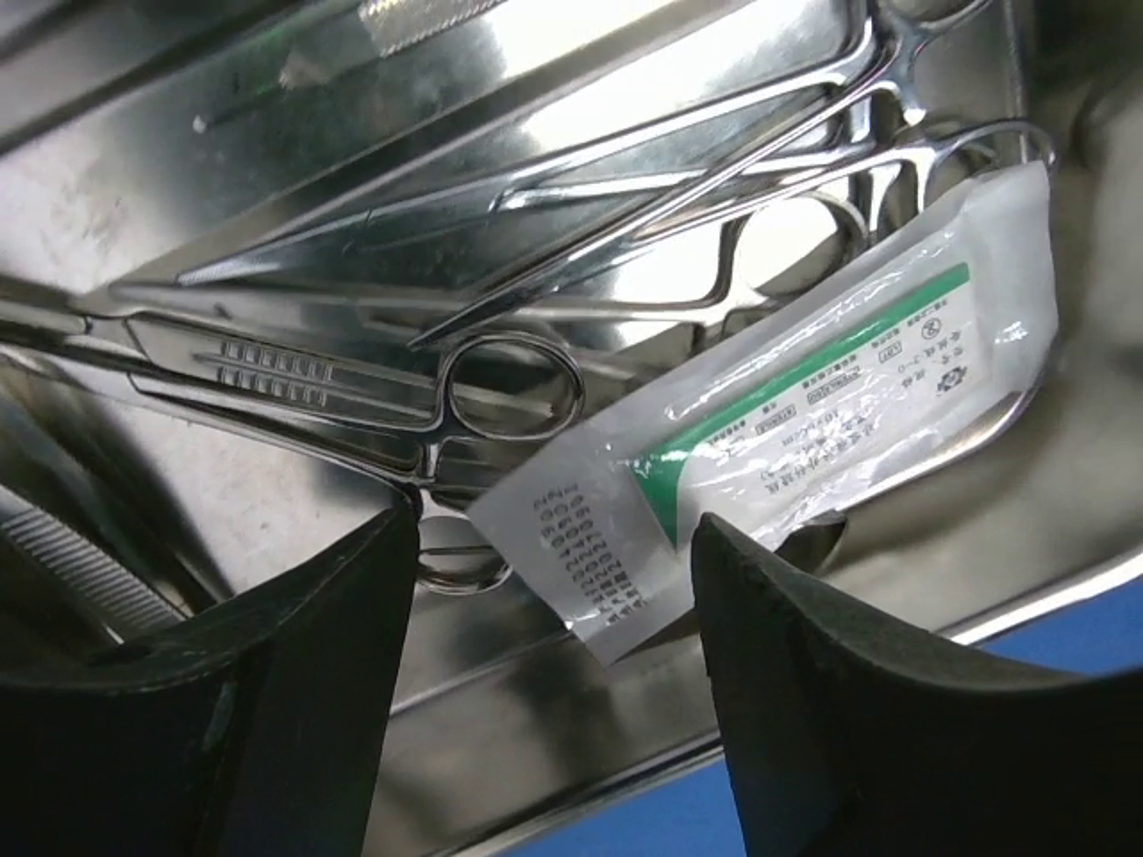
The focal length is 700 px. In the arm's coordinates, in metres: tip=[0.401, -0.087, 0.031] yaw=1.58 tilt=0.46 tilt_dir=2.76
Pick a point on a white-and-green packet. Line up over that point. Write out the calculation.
White-and-green packet: pixel (783, 427)
Spot straight below the gripper: (550, 522)
Error right in the image: about 0.048 m
Error up in the image: about 0.020 m
Image right, in the arm's axes = (cos(yaw), sin(yaw)) = (cos(1.58), sin(1.58)) = (-0.009, 1.000)
Image up, in the arm's axes = (-sin(yaw), cos(yaw)) = (-1.000, -0.009)
Move = error right * image right + error up * image up = 0.048 * (-0.009, 1.000) + 0.020 * (-1.000, -0.009) = (-0.020, 0.048) m
New position = tip + move = (0.401, -0.087) + (-0.020, 0.048) = (0.381, -0.039) m
Length of the move = sqrt((-0.020)^2 + 0.048^2) = 0.052 m
Lined up to begin with (within 0.02 m)? 0.052 >= 0.02, so no
